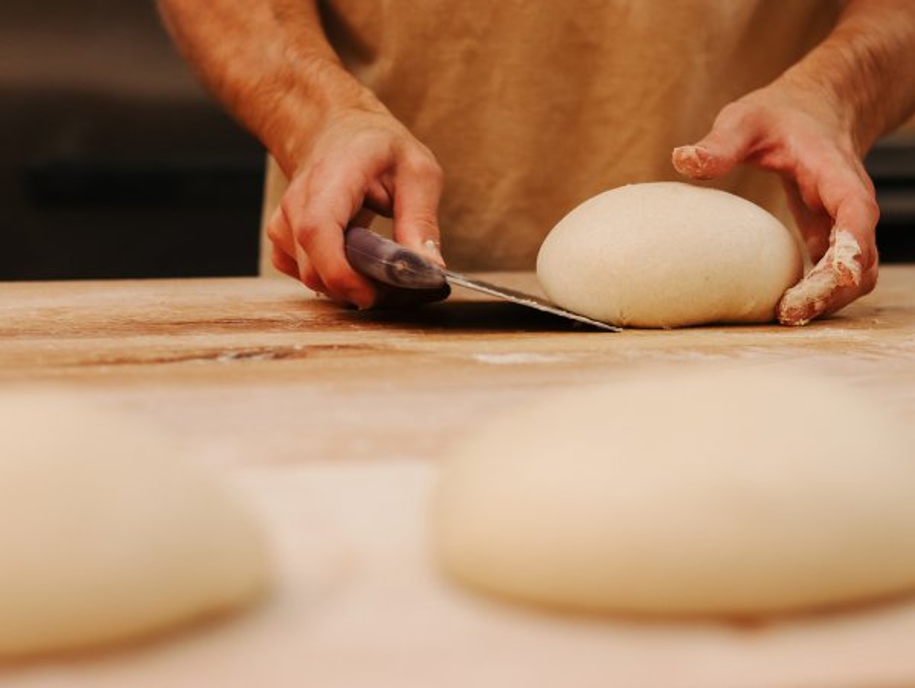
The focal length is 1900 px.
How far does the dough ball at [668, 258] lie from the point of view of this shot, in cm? 113.2 centimeters
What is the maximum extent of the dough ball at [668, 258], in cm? 16.0 centimeters
